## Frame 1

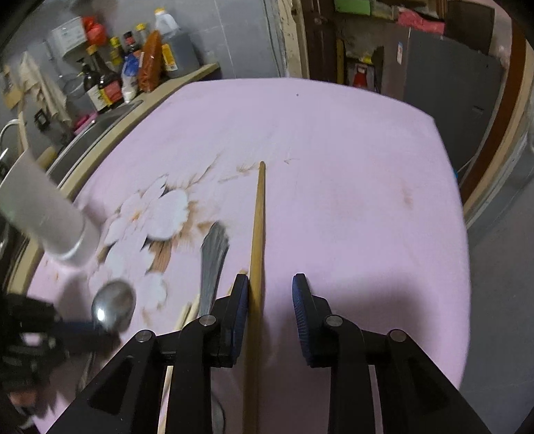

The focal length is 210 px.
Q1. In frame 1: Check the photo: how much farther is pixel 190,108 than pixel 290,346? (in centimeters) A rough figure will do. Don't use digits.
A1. nineteen centimetres

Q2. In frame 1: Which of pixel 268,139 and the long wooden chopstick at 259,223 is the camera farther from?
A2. pixel 268,139

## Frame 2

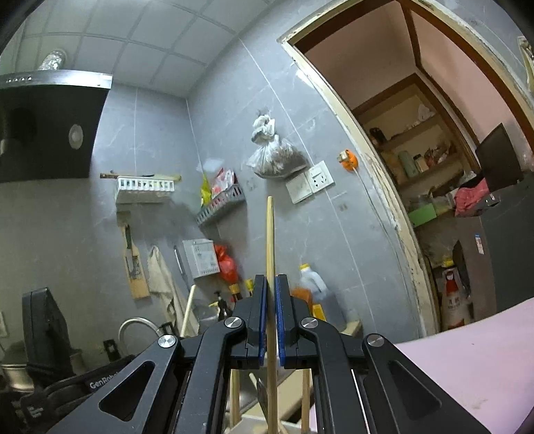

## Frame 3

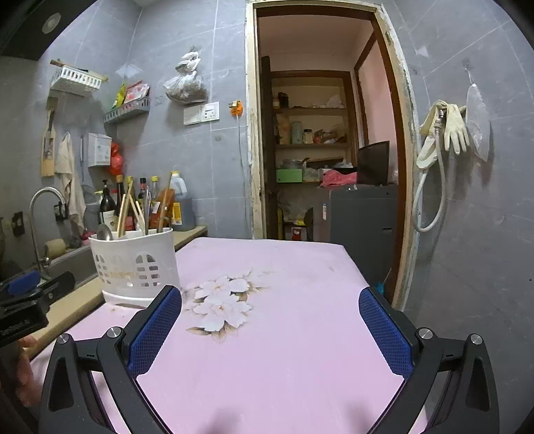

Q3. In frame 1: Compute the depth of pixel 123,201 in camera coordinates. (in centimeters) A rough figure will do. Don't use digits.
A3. twenty centimetres

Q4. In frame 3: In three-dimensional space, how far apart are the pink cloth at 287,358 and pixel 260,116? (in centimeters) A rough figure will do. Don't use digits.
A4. eighty-nine centimetres

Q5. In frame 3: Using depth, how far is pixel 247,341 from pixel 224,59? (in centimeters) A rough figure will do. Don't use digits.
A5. one hundred six centimetres

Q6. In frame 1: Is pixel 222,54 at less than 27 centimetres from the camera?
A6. no

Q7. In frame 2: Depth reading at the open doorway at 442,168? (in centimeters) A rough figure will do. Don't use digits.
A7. one hundred thirty-two centimetres

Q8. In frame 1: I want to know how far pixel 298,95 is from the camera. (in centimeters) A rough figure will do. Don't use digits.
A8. twenty-six centimetres

